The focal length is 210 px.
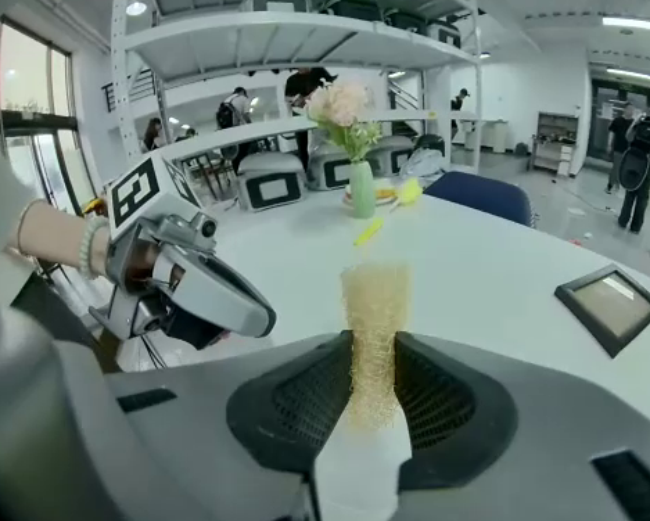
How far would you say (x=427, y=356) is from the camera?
8.1 cm

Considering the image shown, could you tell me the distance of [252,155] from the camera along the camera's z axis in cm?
91.1

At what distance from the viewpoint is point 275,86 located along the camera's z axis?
12.445 feet

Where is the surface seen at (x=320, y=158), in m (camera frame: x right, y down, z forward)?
(-0.038, -0.531, 1.033)

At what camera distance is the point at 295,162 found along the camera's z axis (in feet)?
3.028

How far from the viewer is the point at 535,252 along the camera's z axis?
238 mm

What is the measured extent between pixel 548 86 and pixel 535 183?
2334 mm

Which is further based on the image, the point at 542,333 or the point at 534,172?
the point at 534,172

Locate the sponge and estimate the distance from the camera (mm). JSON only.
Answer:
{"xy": [376, 324], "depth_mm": 105}

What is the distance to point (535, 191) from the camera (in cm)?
198.7

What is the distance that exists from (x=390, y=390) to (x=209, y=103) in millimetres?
5403

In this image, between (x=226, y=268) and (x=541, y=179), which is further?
(x=541, y=179)

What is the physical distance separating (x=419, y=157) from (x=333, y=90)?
117.3 centimetres

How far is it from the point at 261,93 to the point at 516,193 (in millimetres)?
5190

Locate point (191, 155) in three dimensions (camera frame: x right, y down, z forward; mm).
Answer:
(-498, -354, 671)

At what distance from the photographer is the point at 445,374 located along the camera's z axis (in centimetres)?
6.7

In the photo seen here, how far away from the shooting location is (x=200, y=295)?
6.07 inches

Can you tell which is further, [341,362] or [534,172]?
[534,172]
